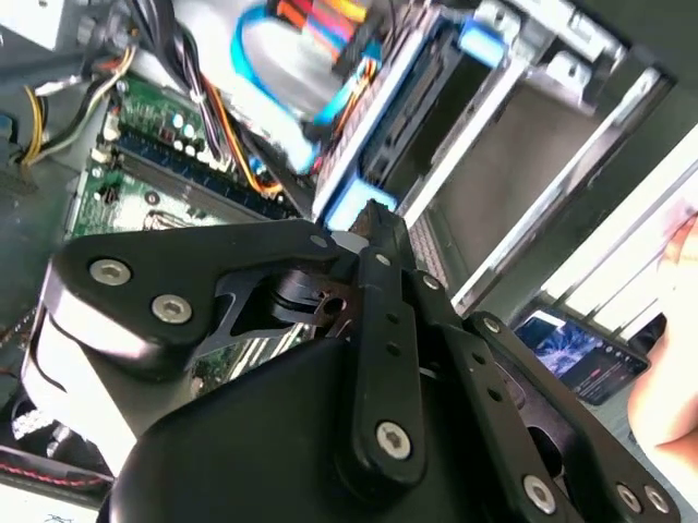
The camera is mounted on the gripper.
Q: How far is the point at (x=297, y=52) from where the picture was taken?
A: It's roughly 0.303 meters from the lens.
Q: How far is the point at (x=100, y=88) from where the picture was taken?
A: It's roughly 0.292 meters from the lens.
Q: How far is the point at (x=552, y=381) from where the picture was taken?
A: It's roughly 0.106 meters from the lens.
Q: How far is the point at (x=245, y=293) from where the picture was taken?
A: It's roughly 0.098 meters from the lens.
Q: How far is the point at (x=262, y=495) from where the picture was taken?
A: It's roughly 0.055 meters from the lens.
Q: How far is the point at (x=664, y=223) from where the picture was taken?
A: It's roughly 0.373 meters from the lens.
